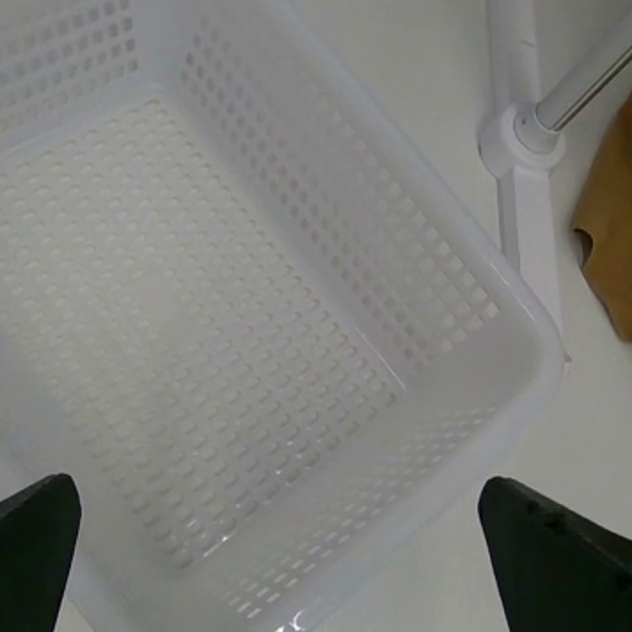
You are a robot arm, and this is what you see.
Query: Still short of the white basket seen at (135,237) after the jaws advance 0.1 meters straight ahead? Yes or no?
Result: yes
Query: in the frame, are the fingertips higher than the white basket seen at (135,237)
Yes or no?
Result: no
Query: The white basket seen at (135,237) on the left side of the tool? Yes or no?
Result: yes
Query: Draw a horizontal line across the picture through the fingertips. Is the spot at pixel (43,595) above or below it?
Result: below
